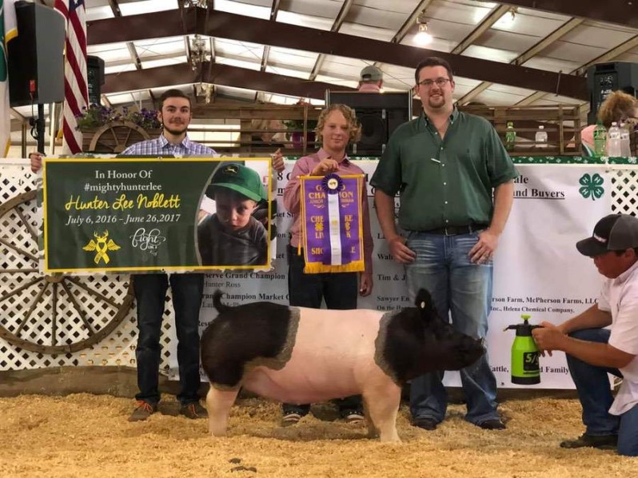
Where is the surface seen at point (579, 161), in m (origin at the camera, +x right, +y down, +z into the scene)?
(1.62, -0.48, 4.43)

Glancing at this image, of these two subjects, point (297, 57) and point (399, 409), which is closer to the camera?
point (399, 409)

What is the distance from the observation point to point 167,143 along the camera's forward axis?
13.6ft

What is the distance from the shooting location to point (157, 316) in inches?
154

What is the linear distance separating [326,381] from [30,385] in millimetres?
2169

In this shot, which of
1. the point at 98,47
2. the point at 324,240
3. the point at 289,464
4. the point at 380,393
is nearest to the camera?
the point at 289,464

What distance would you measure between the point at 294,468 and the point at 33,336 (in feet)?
7.95

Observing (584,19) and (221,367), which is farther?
(584,19)

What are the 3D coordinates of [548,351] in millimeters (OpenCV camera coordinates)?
(1048, 512, 3236)

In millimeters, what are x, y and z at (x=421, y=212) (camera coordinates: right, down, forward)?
(546, -142, 3771)

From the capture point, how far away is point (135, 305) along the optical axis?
14.7ft

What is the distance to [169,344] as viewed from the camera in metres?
4.50

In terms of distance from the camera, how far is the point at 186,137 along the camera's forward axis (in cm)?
429

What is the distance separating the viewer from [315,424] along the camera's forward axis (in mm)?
3842

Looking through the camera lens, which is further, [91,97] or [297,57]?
[297,57]

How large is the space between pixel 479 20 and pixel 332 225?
29.1 feet

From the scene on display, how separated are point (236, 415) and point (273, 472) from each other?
1445 millimetres

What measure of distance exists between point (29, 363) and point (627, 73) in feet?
20.8

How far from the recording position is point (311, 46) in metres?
13.5

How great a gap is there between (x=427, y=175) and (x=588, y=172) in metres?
1.28

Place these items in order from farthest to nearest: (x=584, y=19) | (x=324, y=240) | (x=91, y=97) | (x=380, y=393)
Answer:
(x=584, y=19) → (x=91, y=97) → (x=324, y=240) → (x=380, y=393)

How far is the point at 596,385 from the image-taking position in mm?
3301

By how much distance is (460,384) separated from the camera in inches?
177
